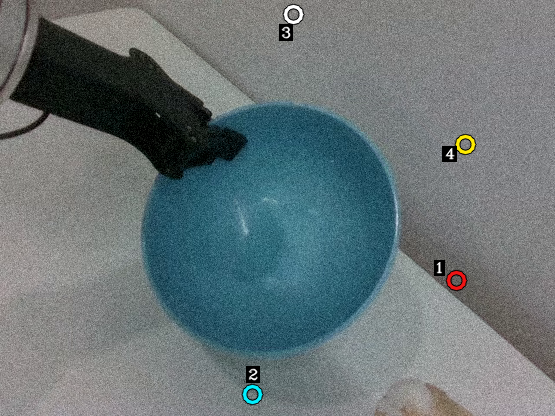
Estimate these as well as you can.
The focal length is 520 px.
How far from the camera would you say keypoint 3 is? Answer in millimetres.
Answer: 471 mm.
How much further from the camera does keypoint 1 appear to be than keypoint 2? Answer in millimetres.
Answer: 112 mm.
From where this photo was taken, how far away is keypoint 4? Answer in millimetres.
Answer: 383 mm.
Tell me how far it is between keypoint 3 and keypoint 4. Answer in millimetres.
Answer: 198 mm.
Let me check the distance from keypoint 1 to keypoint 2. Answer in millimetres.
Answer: 208 mm.
